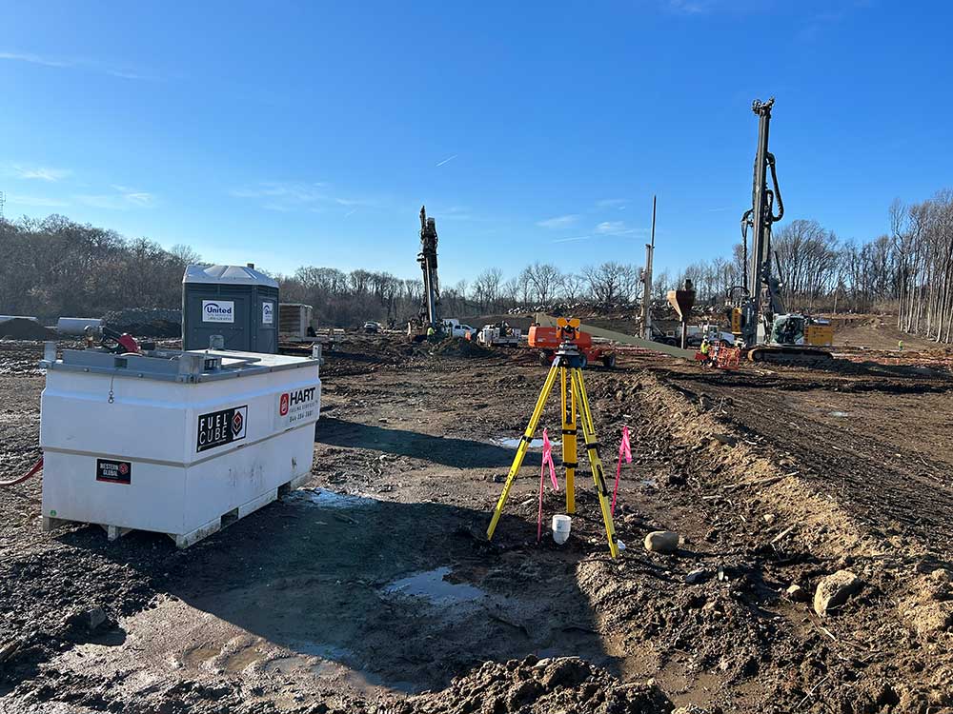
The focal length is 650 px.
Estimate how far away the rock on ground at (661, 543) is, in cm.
574.6
